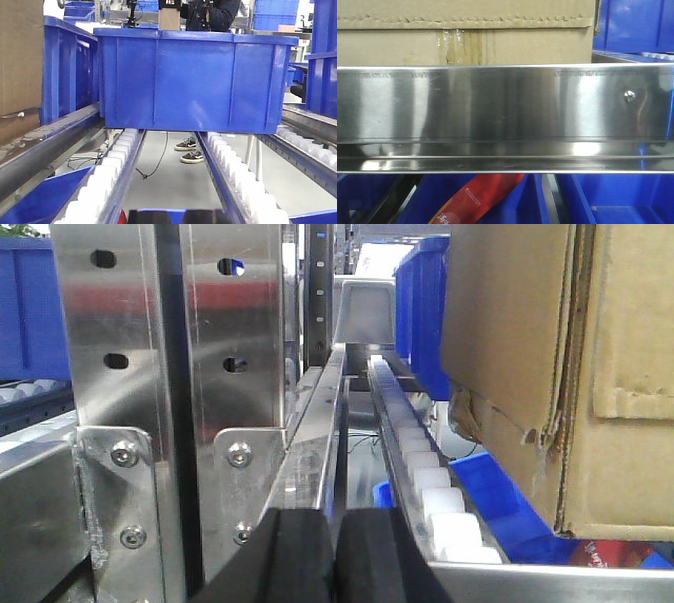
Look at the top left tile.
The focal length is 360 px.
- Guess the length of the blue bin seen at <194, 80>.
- about 13.1 inches
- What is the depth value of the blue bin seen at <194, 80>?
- about 24.7 inches
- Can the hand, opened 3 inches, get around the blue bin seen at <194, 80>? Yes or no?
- no
